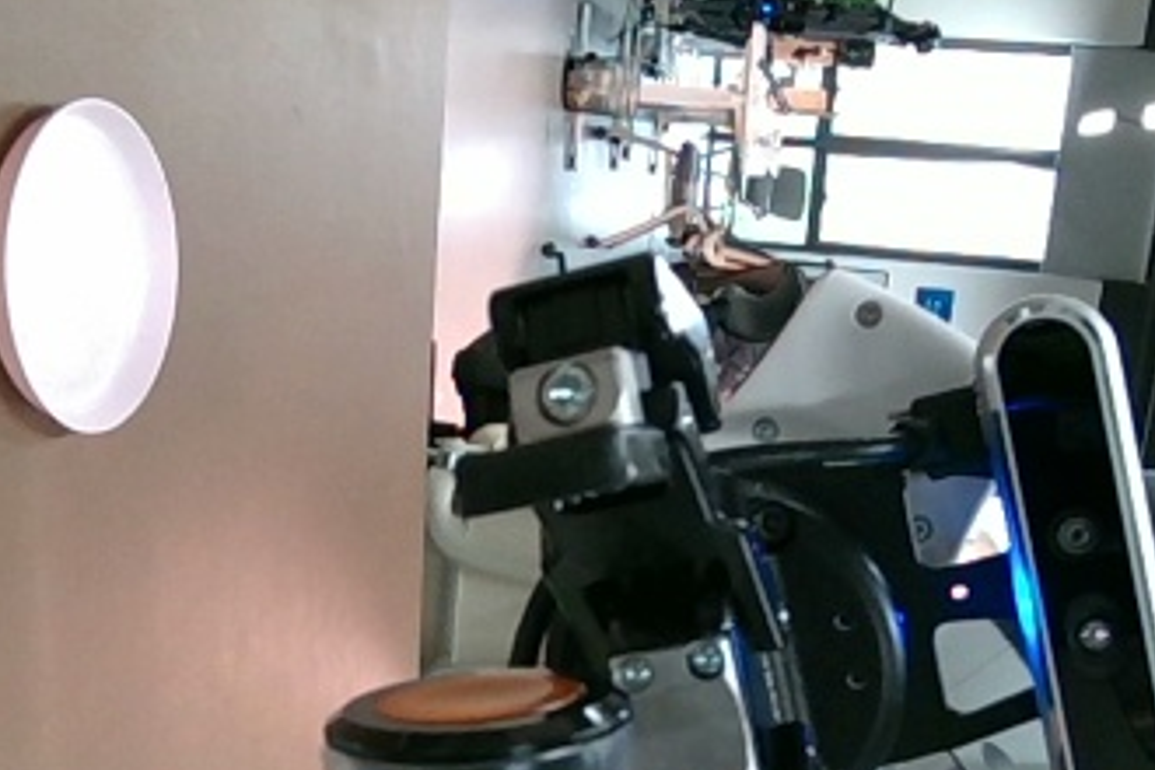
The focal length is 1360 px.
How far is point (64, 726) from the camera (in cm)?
83.6
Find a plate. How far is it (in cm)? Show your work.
Pixel: (85, 260)
Edges: (80, 99), (80, 432)
Size in pixels = 432 − 99 = 333 px
Actual size ≈ 18.6 cm
Distance from the camera = focal length × actual size / size in pixels = 1360 × 18.6 / 333 = 76.0 cm
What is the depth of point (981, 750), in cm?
27.9
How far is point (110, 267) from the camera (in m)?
0.808
